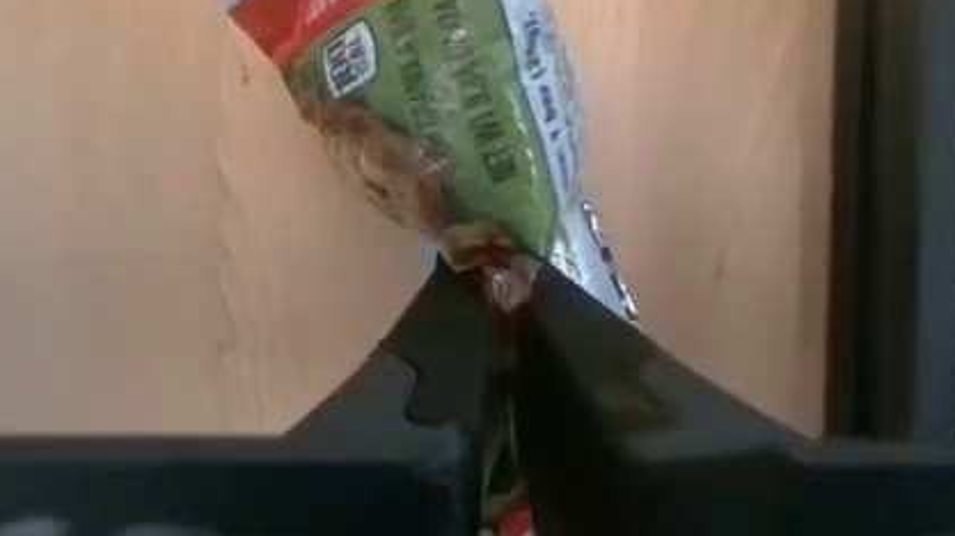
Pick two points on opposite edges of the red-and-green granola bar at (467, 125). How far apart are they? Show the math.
Real size ≈ 3.1 cm
Edge pixels: (367, 194), (566, 58)
Size in pixels = √((566 - 367)² + (194 - 58)²) = 241 px
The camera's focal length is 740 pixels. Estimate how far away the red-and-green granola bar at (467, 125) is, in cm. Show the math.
Distance from the camera = focal length · real size / size in pixels = 740 · 3.1 / 241 = 9.5 cm
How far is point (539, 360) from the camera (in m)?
0.085
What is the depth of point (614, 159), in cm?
11.6
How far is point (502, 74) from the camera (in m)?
0.089
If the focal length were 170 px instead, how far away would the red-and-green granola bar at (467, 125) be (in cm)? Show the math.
Distance from the camera = focal length · real size / size in pixels = 170 · 3.1 / 241 = 2.2 cm
